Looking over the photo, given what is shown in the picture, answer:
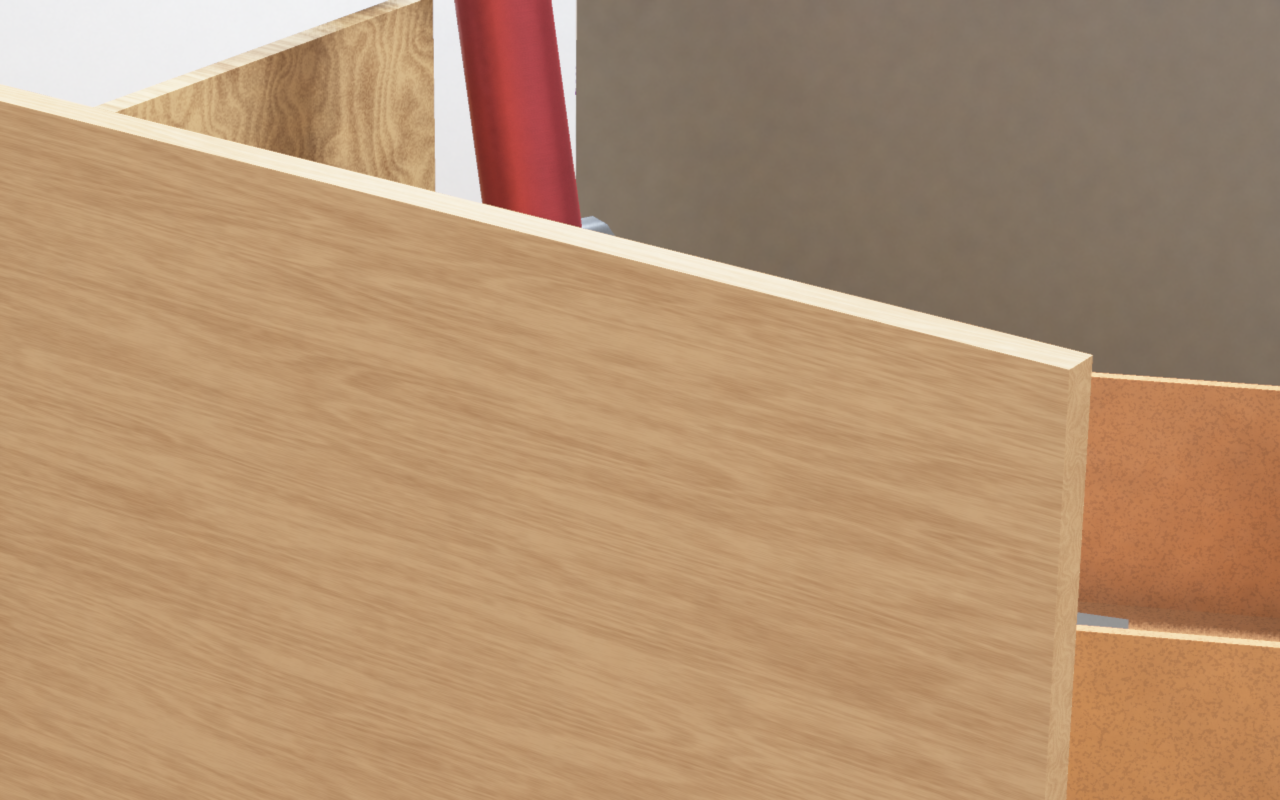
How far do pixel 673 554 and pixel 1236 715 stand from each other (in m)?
0.574

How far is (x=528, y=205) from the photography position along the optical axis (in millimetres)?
2659

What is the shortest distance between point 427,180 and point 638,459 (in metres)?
1.245

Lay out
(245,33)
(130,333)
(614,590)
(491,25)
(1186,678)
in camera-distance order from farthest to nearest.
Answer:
1. (245,33)
2. (491,25)
3. (1186,678)
4. (130,333)
5. (614,590)

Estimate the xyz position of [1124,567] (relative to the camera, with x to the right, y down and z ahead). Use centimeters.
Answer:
(33.1, 11.5, 254.9)

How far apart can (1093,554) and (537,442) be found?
91.4 centimetres

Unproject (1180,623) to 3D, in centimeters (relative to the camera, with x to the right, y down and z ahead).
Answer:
(36.8, 15.2, 253.4)

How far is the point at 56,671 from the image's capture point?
6.424 feet

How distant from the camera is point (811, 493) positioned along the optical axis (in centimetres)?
162.9

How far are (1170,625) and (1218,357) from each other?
0.329 m

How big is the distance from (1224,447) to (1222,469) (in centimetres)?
1.6

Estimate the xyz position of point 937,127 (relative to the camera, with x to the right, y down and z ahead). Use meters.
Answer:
(0.230, -0.210, 2.874)

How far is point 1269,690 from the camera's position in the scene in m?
2.134

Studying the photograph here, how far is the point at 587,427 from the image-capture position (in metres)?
1.692

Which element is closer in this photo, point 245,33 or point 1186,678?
point 1186,678

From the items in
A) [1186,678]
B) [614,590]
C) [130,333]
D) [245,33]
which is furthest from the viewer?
[245,33]

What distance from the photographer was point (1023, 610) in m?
1.582

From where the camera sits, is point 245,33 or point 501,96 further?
point 245,33

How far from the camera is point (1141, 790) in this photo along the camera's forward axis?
2172 mm

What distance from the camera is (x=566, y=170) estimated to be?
2.671 m

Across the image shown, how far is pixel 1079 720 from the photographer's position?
216.2cm

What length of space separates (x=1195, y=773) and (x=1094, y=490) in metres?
0.401

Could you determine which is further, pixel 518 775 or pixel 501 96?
pixel 501 96
